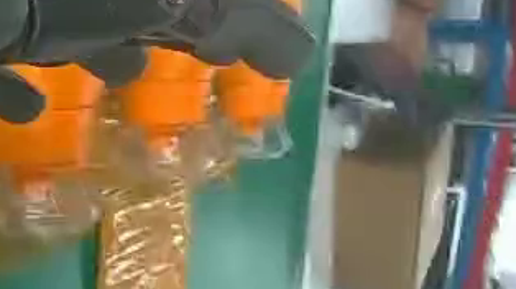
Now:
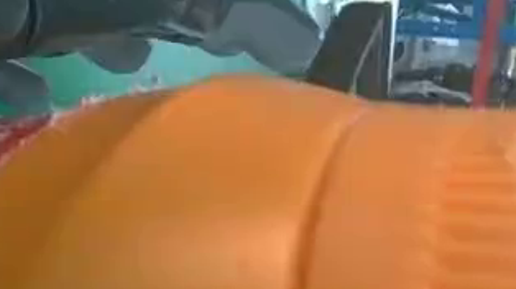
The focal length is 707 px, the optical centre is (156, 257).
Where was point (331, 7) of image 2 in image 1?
out of view
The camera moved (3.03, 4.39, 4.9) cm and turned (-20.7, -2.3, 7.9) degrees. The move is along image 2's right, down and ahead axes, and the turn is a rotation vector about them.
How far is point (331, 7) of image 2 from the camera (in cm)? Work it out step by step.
Match in image 1: out of view, so can't triangulate
Depth by eye ≈ 92.2 cm
